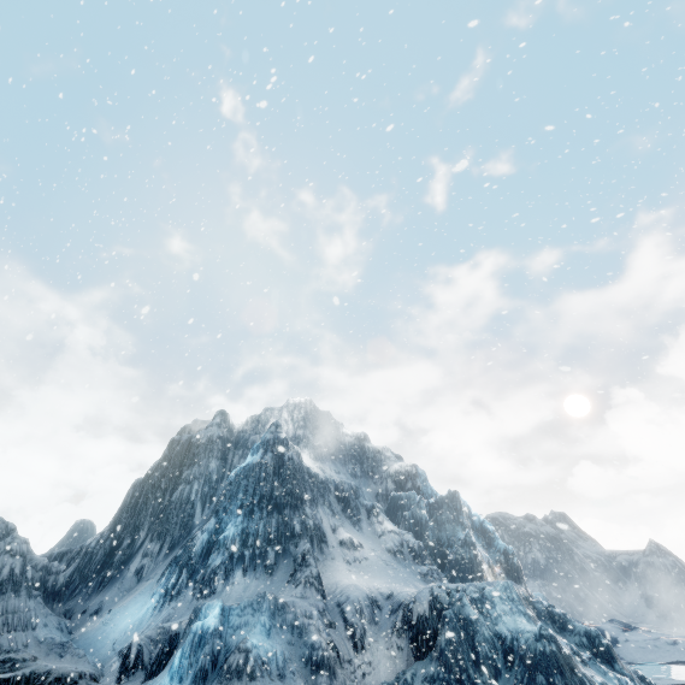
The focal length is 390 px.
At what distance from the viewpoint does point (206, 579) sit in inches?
989

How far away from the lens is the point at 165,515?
3601 cm

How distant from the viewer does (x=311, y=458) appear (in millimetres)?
44168

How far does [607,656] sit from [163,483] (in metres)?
37.5

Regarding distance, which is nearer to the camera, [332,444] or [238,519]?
[238,519]

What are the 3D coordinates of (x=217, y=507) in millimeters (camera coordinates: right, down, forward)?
(-10202, 13827, 30847)

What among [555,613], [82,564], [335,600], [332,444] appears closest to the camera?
[555,613]

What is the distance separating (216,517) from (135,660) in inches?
456

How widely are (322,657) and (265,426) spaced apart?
111 feet

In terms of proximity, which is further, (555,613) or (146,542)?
(146,542)

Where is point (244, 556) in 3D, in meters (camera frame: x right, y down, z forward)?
(-6.86, 15.35, 26.65)

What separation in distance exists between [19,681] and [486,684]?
16680 millimetres

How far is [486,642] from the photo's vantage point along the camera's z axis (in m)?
17.7

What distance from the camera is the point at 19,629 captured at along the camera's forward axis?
20584 mm

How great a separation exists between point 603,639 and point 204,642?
727 inches

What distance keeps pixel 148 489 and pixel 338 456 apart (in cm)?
2151

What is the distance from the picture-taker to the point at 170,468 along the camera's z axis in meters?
41.1

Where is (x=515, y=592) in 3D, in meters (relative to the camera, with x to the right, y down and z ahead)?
(8.91, 13.25, 20.30)

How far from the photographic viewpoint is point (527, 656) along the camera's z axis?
16347 millimetres

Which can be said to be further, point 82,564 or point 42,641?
point 82,564

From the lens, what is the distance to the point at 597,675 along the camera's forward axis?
16.6 m

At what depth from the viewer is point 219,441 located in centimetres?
4444

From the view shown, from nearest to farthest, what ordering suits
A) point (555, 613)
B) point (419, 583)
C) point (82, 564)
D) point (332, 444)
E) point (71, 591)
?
1. point (555, 613)
2. point (419, 583)
3. point (71, 591)
4. point (82, 564)
5. point (332, 444)
